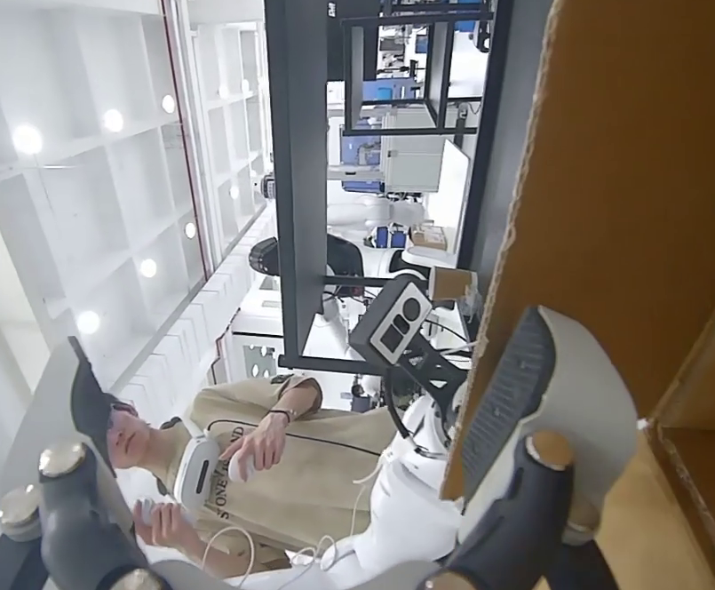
From where the picture was taken, point (156, 11) is about 4565 mm away.
In this image, the depth of point (53, 395) is roughly 90 mm.
Seen from the camera, point (88, 257) lies at a depth of 4235 mm.
The depth of point (50, 449) is 73 mm.
Comparing how far point (423, 551) and point (106, 33) are from the camera, the nearer is point (423, 551).
From point (156, 11) to point (106, 33) it is 779 mm.
From where the picture was taken, point (567, 333) is about 93 mm away.
The Euclidean distance from point (88, 257) to point (53, 395) measures 4999 mm.
